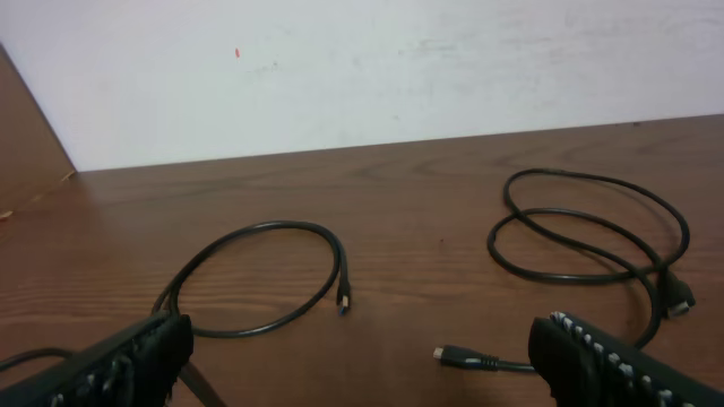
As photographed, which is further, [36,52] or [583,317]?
[36,52]

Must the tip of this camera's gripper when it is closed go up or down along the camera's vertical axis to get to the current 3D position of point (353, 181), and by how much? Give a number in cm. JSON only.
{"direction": "up", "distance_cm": 6.6}

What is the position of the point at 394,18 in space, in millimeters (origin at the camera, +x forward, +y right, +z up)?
(525, 42, 266)

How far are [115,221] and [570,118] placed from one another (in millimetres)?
707

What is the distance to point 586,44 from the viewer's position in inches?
21.20

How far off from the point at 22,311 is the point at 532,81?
2.321 ft

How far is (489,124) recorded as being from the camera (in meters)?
0.607

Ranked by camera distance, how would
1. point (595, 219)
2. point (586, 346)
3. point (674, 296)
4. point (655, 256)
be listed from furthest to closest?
1. point (595, 219)
2. point (655, 256)
3. point (674, 296)
4. point (586, 346)

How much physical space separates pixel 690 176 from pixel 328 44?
50.6 cm

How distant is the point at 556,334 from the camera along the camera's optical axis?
86mm

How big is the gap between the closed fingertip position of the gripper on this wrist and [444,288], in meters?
0.254

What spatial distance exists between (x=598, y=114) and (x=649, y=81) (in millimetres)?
81

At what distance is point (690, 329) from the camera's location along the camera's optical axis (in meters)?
0.273

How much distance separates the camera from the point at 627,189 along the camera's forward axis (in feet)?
1.429

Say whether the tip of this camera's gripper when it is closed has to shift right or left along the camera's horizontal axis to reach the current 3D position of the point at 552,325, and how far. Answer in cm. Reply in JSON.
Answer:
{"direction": "right", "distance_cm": 4.7}

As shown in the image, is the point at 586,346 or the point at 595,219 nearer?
the point at 586,346

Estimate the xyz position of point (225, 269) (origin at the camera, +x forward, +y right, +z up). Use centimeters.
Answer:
(39.1, -14.8, -7.0)

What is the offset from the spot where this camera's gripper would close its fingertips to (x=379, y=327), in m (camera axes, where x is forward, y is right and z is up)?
(0.211, 0.013, -0.069)

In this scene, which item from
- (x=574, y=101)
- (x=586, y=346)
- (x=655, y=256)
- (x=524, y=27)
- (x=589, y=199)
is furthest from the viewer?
(x=574, y=101)

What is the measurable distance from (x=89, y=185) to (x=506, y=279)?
661 mm

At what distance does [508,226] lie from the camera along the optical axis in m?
0.400

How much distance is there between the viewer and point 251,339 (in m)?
0.309

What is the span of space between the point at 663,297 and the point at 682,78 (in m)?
0.455

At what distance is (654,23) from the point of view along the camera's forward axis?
52.1cm

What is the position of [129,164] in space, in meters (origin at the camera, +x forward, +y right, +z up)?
(0.660, -0.426, 0.072)

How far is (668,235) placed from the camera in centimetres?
36.0

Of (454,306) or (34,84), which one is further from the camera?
(34,84)
